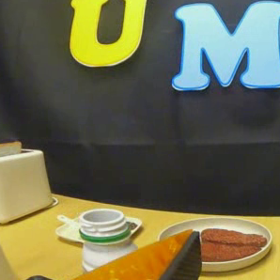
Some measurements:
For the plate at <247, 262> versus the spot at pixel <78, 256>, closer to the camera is the plate at <247, 262>.
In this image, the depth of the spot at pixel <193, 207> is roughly 92 centimetres.
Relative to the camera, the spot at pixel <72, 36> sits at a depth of 109 centimetres.
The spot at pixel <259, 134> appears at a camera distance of 83 centimetres.
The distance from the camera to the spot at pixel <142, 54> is 97 centimetres.
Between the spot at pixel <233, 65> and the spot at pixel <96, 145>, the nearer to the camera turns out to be the spot at pixel <233, 65>.
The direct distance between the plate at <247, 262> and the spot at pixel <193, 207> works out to 48 centimetres.
